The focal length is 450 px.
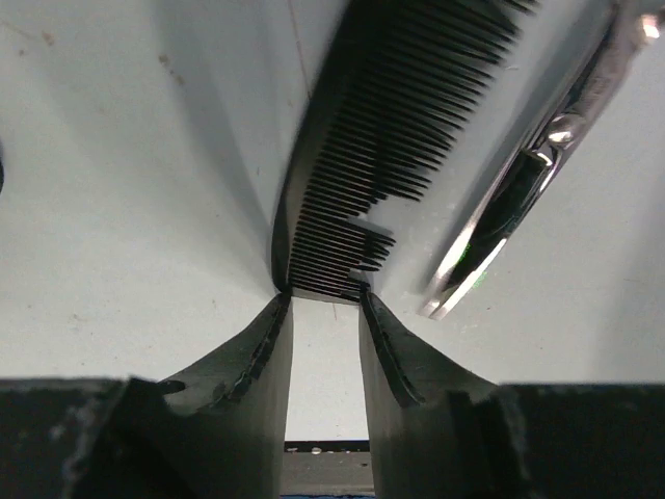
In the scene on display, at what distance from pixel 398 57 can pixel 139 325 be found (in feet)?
0.42

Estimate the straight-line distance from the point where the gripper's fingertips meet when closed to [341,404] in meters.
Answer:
0.07

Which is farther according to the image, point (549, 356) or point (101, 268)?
point (549, 356)

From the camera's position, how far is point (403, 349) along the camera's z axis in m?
0.10

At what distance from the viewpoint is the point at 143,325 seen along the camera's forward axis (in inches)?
6.40

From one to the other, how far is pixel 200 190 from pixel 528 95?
0.279ft

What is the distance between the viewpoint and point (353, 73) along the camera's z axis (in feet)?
0.32

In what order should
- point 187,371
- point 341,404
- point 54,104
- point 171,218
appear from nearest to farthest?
1. point 187,371
2. point 54,104
3. point 171,218
4. point 341,404

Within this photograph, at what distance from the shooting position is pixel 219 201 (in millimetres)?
124

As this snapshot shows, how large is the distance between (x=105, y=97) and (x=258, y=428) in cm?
8.3

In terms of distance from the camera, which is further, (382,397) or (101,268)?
(101,268)

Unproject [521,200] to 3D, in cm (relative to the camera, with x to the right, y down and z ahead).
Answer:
(5.0, -1.3, 11.9)

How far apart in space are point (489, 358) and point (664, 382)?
0.255ft

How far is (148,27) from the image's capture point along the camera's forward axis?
0.307 ft

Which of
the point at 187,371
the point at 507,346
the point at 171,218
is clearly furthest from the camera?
the point at 507,346

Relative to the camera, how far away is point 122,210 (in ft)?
0.42

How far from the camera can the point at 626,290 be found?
5.56 inches

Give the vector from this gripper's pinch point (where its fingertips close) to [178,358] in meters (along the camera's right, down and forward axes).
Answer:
(-0.059, 0.025, 0.026)

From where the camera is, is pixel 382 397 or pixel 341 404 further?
pixel 341 404

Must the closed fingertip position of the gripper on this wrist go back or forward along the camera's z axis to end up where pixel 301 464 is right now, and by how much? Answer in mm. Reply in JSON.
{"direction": "forward", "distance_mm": 84}

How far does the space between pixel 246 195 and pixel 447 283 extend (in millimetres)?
68

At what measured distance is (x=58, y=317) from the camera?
0.528 ft

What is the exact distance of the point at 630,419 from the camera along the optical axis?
0.109 ft

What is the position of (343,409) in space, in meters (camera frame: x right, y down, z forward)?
(0.005, 0.071, 0.197)

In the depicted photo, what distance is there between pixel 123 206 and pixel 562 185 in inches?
4.71

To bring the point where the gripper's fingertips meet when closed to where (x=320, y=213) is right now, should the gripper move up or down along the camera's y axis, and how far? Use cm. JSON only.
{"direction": "up", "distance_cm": 2.8}

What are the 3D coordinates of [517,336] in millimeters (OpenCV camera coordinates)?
(66, 31, 159)
